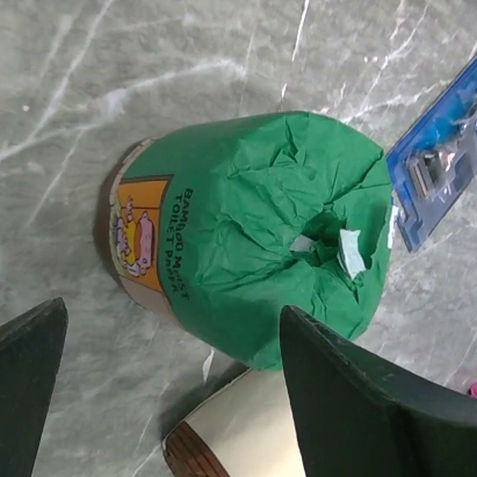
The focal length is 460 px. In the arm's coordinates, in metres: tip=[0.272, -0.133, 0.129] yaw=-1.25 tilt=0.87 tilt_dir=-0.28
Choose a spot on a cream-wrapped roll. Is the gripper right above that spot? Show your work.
Cream-wrapped roll: pixel (232, 455)
Where the gripper would land: (57, 253)
Gap right in the picture ≈ 0.070 m
Gap up in the picture ≈ -0.110 m
Picture right, in the arm's axes = (cos(yaw), sin(yaw)) = (cos(-1.25), sin(-1.25)) = (0.315, -0.949)
Picture up, in the arm's axes = (-sin(yaw), cos(yaw)) = (0.949, 0.315)
Move = gap right × picture right + gap up × picture up = 0.070 × (0.315, -0.949) + (-0.110) × (0.949, 0.315) = (-0.082, -0.101) m
Target = tip + move = (0.272, -0.133) + (-0.082, -0.101) = (0.190, -0.234) m
Distance to move = √((-0.082)² + (-0.101)²) = 0.130 m
Lined up (within 0.02 m)? 0.130 ≥ 0.02, so no
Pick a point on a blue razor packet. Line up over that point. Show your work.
Blue razor packet: pixel (449, 147)
Where the gripper would land: (57, 253)
Gap right in the picture ≈ 0.328 m
Gap up in the picture ≈ 0.066 m
Picture right, in the arm's axes = (cos(yaw), sin(yaw)) = (cos(-1.25), sin(-1.25)) = (0.315, -0.949)
Picture up, in the arm's axes = (-sin(yaw), cos(yaw)) = (0.949, 0.315)
Move = gap right × picture right + gap up × picture up = 0.328 × (0.315, -0.949) + 0.066 × (0.949, 0.315) = (0.166, -0.290) m
Target = tip + move = (0.272, -0.133) + (0.166, -0.290) = (0.438, -0.423) m
Distance to move = √(0.166² + (-0.290)²) = 0.334 m
Lined up already (within 0.02 m)? 0.334 ≥ 0.02, so no
